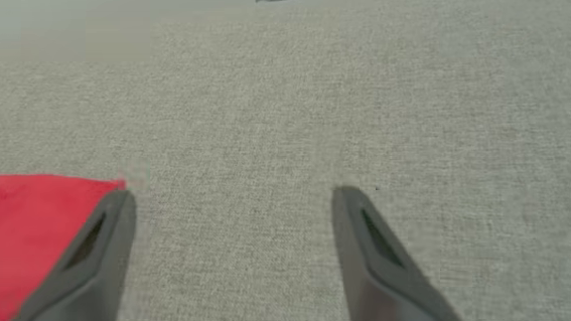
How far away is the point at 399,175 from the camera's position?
0.704 ft

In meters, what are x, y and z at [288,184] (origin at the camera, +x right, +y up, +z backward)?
(0.001, -0.010, -0.219)

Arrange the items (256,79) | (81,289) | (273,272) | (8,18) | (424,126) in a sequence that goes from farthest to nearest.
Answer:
(8,18)
(256,79)
(424,126)
(273,272)
(81,289)

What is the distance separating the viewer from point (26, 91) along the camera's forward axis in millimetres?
329

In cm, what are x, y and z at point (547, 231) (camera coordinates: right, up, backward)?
(9.0, -2.5, -18.6)

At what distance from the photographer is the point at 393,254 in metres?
0.093

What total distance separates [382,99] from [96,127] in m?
0.159

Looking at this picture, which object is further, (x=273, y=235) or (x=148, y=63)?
(x=148, y=63)

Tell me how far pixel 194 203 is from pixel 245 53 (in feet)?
0.438

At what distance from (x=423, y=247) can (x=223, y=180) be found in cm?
8.9

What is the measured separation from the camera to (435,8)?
0.331m

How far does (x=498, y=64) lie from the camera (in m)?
0.265

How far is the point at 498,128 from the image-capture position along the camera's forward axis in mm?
228

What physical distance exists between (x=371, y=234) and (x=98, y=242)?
2.01 inches

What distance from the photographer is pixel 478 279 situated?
175 mm

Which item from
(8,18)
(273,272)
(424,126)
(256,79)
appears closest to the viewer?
(273,272)

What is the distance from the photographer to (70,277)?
3.12 inches

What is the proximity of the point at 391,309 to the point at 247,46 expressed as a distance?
0.268 meters

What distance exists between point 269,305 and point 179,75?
7.09 inches

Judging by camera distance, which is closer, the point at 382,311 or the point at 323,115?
the point at 382,311

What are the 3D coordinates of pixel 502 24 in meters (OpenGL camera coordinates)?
(0.121, 0.077, -0.301)

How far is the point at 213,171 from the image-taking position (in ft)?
0.762

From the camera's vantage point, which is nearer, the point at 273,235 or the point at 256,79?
the point at 273,235
